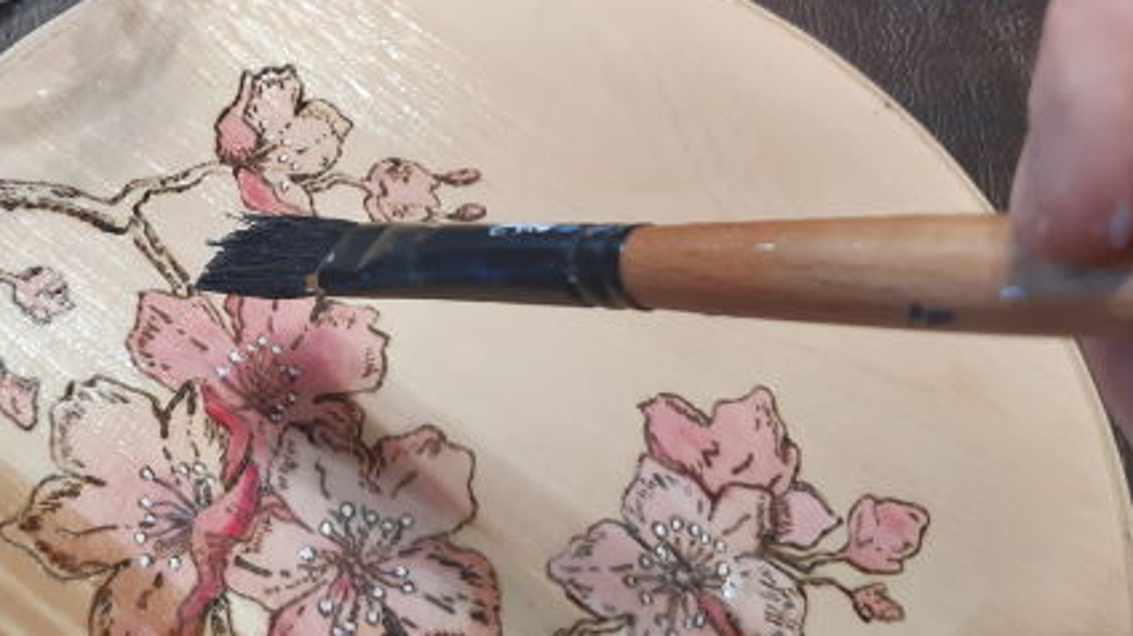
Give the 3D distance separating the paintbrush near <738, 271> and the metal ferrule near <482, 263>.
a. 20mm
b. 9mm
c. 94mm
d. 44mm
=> d
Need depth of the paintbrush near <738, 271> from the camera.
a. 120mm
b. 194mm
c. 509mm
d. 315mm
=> d
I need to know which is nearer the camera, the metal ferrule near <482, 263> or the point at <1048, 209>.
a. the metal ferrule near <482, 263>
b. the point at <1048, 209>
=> b
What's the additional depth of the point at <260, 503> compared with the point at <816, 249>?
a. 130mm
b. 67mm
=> b
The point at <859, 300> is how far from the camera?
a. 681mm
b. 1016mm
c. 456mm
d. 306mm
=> d
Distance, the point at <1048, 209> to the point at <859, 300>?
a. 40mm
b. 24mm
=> b
